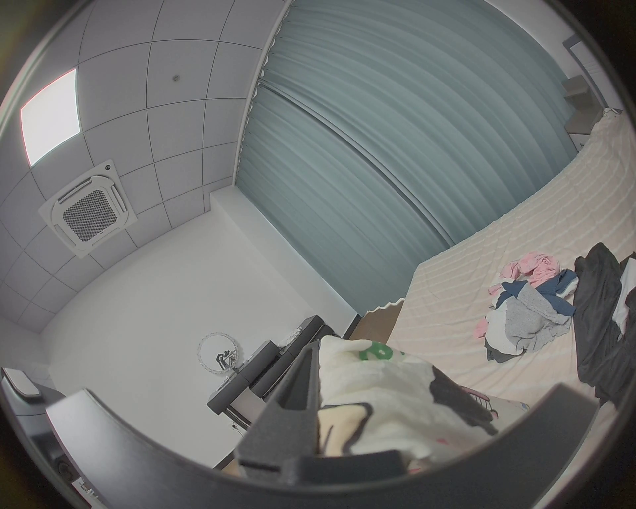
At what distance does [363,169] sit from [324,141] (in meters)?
0.456

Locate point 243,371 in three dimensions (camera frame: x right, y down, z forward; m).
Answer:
(-0.777, 1.214, 1.500)

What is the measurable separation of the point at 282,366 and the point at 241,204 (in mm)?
2276

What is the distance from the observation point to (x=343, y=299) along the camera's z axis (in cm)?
244.0

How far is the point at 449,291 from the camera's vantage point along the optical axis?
2.429 feet

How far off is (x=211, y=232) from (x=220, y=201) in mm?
501

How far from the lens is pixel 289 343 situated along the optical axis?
1929mm

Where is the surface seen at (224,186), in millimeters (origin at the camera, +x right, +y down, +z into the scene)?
(-1500, -1098, 2436)

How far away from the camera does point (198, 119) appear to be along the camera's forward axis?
1271mm

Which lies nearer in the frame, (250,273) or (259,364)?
(259,364)

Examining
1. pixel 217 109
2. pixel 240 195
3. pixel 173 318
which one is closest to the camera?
pixel 217 109

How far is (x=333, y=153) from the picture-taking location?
4.672 ft

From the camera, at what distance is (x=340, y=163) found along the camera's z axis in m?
1.439

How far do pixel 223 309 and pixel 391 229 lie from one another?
217.9cm

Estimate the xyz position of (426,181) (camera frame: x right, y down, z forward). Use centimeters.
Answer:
(82.2, -55.3, 110.0)

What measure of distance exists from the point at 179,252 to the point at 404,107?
3024 mm

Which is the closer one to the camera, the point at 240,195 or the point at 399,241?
the point at 399,241

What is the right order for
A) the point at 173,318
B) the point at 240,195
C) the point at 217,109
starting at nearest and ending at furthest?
the point at 217,109
the point at 173,318
the point at 240,195

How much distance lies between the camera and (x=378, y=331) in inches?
70.38

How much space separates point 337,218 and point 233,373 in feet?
6.945

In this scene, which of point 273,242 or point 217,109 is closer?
point 217,109

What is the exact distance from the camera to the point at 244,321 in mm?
2037

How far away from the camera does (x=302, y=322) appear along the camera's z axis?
227.6 centimetres
